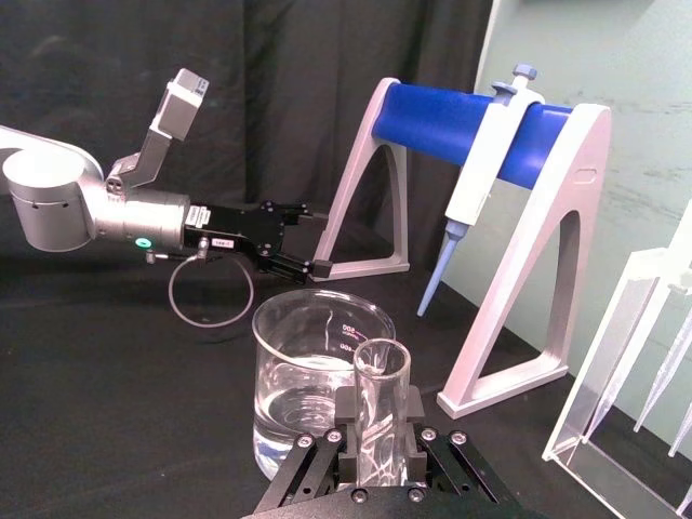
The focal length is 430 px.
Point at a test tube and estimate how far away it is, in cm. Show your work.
Location: (381, 359)
Edge pixels: (357, 412), (406, 412)
Size in pixels = 406 − 357 = 49 px
Physical size ≈ 1.6 cm
Distance from the camera = focal length × physical size ÷ size in pixels = 430 × 1.6 ÷ 49 = 14.0 cm
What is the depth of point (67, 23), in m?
0.666
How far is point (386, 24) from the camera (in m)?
0.841
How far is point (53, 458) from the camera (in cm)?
30.2
